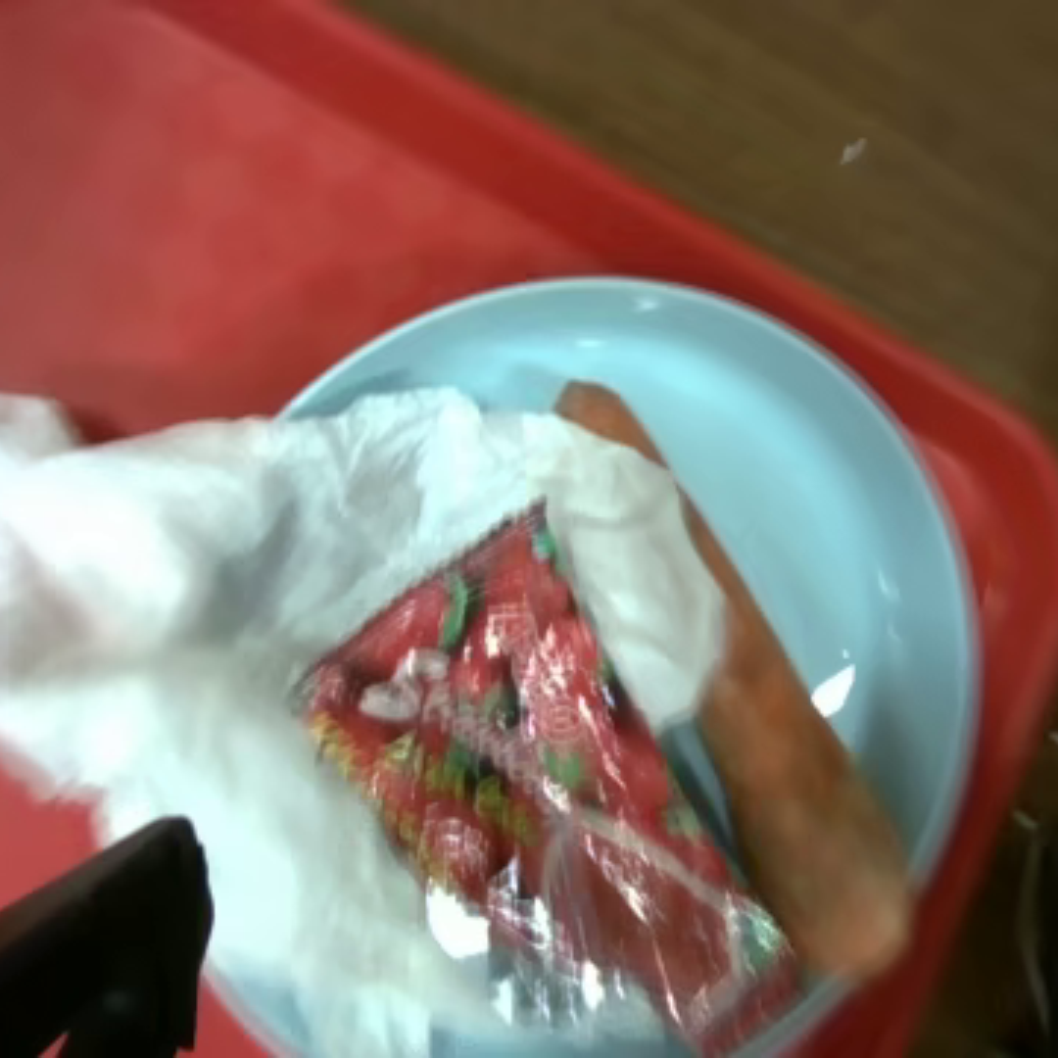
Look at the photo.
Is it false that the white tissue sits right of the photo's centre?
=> Yes
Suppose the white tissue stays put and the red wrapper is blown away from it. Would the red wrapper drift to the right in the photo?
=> Yes
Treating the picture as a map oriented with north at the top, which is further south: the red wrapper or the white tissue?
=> The red wrapper
